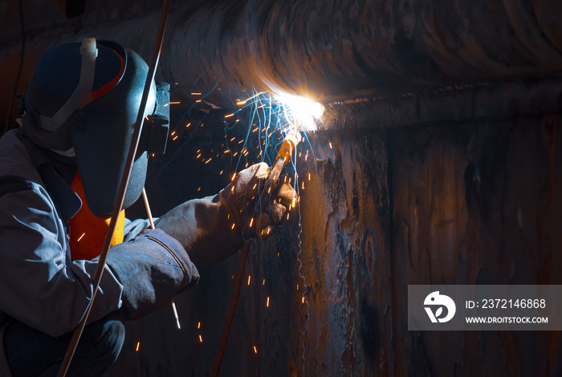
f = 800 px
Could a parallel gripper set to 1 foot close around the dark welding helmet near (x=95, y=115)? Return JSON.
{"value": true}
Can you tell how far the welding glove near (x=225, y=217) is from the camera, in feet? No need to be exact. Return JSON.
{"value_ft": 5}
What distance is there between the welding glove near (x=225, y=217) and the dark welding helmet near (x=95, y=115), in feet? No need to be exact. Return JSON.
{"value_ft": 1}
